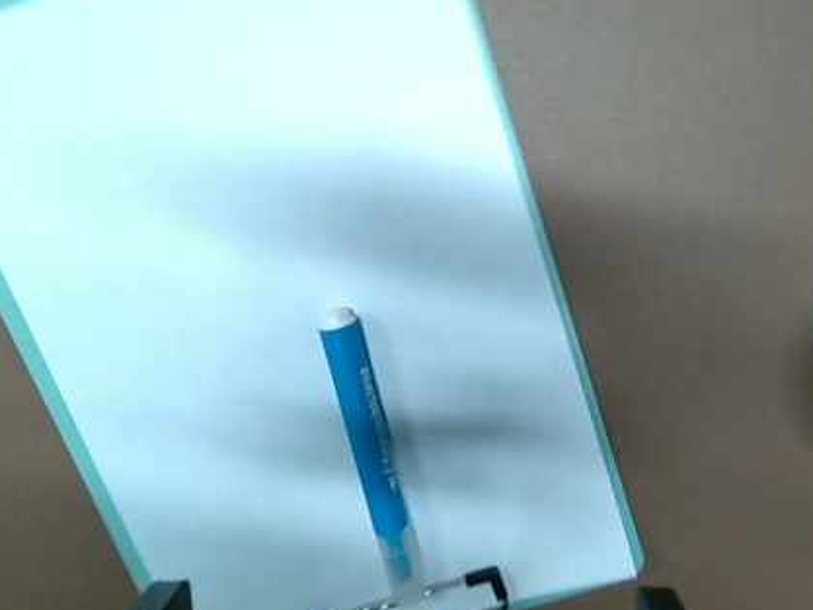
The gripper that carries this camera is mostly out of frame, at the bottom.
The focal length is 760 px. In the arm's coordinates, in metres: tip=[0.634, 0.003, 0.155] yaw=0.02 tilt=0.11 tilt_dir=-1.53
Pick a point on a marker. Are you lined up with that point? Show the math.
Marker: pixel (365, 445)
Spot straight below the gripper: (440, 387)
Error right in the image: about -0.031 m
Error up in the image: about -0.020 m
Image right, in the arm's axes = (cos(yaw), sin(yaw)) = (cos(0.02), sin(0.02)) = (1.000, 0.020)
Image up, in the arm's axes = (-sin(yaw), cos(yaw)) = (-0.020, 1.000)
Move = error right * image right + error up * image up = -0.031 * (1.000, 0.020) + (-0.020) * (-0.020, 1.000) = (-0.031, -0.021) m
Target = tip + move = (0.634, 0.003) + (-0.031, -0.021) = (0.603, -0.018) m
Distance to move = sqrt((-0.031)^2 + (-0.021)^2) = 0.037 m
Lined up (within 0.02 m)? 0.037 >= 0.02, so no
